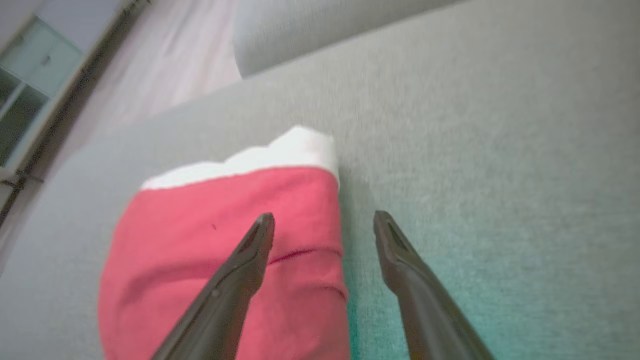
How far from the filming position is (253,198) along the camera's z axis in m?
0.13

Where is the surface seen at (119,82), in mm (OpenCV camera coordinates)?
(-1512, -894, 1806)

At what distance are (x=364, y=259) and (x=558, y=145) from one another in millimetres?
121

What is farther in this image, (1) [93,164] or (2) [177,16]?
(2) [177,16]

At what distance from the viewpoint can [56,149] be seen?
164.0cm

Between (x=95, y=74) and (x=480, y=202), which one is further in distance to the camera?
(x=95, y=74)

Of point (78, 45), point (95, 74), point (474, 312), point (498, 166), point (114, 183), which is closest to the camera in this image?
point (474, 312)

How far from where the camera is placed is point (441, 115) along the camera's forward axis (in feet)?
0.53

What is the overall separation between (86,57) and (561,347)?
2.69 metres

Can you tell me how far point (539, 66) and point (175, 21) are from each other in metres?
2.48

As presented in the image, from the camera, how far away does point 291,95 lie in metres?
0.24

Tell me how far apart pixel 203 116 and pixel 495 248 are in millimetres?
322

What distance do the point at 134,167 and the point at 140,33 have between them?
279.5cm

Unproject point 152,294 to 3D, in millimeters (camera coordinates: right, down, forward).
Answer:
(-89, 50, 129)

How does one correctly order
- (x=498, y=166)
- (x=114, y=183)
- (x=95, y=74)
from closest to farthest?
1. (x=498, y=166)
2. (x=114, y=183)
3. (x=95, y=74)

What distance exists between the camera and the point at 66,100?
1694mm

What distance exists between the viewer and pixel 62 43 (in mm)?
1581

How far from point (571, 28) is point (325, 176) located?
199 millimetres

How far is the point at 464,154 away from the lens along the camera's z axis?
14.5 centimetres

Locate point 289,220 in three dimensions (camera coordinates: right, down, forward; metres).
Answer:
(-0.014, 0.009, 0.116)

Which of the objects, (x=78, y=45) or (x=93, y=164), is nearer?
(x=93, y=164)

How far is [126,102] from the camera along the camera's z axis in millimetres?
1548

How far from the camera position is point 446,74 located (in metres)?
0.18
